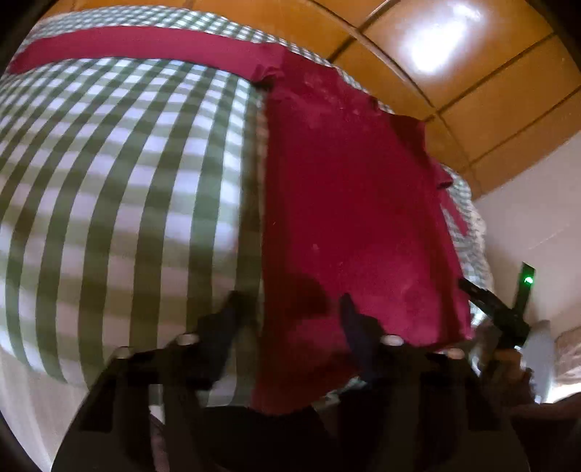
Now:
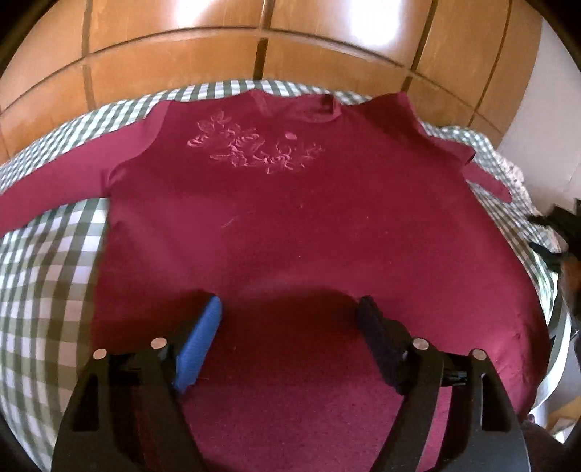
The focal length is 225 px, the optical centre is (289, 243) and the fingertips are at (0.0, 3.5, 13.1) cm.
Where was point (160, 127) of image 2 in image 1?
[279, 60]
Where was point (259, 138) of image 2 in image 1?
[340, 104]
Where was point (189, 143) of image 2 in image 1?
[305, 83]
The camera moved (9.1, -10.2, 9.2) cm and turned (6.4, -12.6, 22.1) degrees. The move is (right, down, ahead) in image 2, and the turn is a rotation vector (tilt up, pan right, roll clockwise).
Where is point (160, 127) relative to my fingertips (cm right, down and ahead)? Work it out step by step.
Same point in image 1: (279, 60)
Lens distortion: significant, but it mostly cancels in the depth
Without the rotation = (279, 60) rotated by (-6.4, 12.6, -22.1) degrees = (269, 107)
Shift in x = 269 - 160 = 109 px
Pixels from centre = 269 - 289 = -20 px
Depth = (focal length × move right - pixels from centre × move ahead) / shift = (225 × 9.1 - (-20) × 9.2) / 109 = (2047.5 - (-184)) / 109 = 2231.5 / 109 = 20.5 cm
Right of the camera ≈ -15.0 cm
Down from the camera ≈ -13.6 cm
From the fingertips = (right, down, depth) - fingertips = (-15.0, -13.6, 20.5) - (0.0, 3.5, 13.1) = (-15.0, -17.1, 7.4) cm
Between the fingers? no
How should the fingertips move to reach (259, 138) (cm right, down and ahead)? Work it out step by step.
Same point in image 1: (340, 104)
Lens distortion: significant, but it mostly cancels in the depth
Without the rotation = (340, 104) rotated by (-6.4, 12.6, -22.1) degrees = (337, 113)
Shift in x = 337 - 259 = 78 px
Pixels from centre = 337 - 289 = 48 px
Depth = (focal length × move right - pixels from centre × move ahead) / shift = (225 × 9.1 - 48 × 9.2) / 78 = (2047.5 - 441.6) / 78 = 1605.9 / 78 = 20.6 cm
Right of the camera ≈ -2.9 cm
Down from the camera ≈ -10.6 cm
From the fingertips = (right, down, depth) - fingertips = (-2.9, -10.6, 20.6) - (0.0, 3.5, 13.1) = (-2.9, -14.1, 7.5) cm
Between the fingers? no
